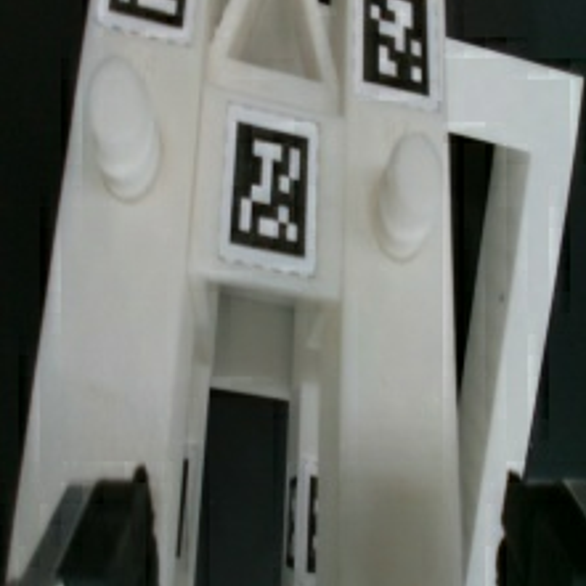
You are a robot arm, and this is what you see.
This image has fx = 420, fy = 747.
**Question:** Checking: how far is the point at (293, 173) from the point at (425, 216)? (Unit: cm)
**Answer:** Taking depth into account, the point at (293, 173) and the point at (425, 216) are 3.5 centimeters apart.

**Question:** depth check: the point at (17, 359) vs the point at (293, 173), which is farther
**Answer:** For the point at (17, 359) versus the point at (293, 173), the deeper object is the point at (17, 359).

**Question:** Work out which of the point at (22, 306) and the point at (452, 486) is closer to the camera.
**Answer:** Of the point at (22, 306) and the point at (452, 486), the camera is closer to the point at (452, 486).

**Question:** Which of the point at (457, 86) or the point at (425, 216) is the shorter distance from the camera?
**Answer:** Measured from the camera, the closer of the point at (457, 86) and the point at (425, 216) is the point at (425, 216).

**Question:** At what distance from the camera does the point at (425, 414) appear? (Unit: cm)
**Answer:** The estimated depth of the point at (425, 414) from the camera is 10.6 centimeters.

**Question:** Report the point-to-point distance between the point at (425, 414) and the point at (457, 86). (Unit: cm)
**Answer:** Straight-line distance, the point at (425, 414) to the point at (457, 86): 9.9 centimeters.

